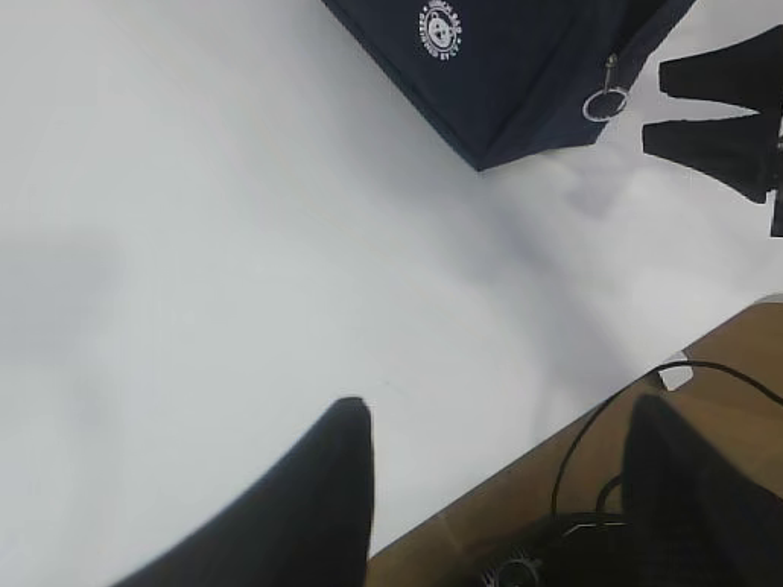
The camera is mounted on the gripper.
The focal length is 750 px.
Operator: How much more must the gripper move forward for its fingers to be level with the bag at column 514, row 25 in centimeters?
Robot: ~32.1cm.
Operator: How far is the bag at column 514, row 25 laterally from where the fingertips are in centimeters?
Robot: Right by 1.0cm.
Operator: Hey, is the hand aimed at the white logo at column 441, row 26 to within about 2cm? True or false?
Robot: False.
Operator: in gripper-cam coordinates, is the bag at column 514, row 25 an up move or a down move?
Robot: Up.
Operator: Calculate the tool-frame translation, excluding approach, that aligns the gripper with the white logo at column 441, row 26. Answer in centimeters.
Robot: Left by 3.1cm, then up by 3.8cm.
